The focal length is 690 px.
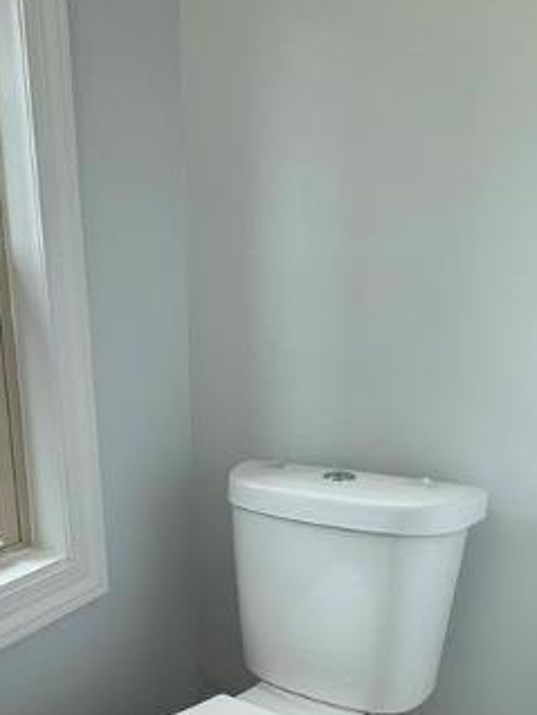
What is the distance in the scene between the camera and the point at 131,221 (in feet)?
4.36

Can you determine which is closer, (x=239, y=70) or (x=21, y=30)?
(x=21, y=30)

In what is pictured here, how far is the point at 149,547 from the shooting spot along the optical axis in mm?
1380

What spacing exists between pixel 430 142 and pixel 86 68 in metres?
0.58

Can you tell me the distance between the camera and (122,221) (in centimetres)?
131

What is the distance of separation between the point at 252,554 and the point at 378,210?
638 mm

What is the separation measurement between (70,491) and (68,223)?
459 mm

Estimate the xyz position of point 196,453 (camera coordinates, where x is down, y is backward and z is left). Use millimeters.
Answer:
(220, -1508, 167)

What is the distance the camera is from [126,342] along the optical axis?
132cm

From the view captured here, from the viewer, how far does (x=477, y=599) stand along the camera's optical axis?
50.6 inches

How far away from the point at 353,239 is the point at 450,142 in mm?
201

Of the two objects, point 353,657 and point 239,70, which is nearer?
point 353,657

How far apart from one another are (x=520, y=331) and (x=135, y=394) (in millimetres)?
671

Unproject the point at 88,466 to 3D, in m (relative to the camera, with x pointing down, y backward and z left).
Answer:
(0.20, -1.21, 0.33)

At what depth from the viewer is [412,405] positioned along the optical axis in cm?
131

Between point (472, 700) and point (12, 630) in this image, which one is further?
point (472, 700)

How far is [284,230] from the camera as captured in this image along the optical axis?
1.38 metres

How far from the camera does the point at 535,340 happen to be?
123cm

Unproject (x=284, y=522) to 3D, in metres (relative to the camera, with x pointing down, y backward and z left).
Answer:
(0.30, -1.19, -0.02)

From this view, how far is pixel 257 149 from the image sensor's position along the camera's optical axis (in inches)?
54.9

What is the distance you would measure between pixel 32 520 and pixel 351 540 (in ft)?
1.89
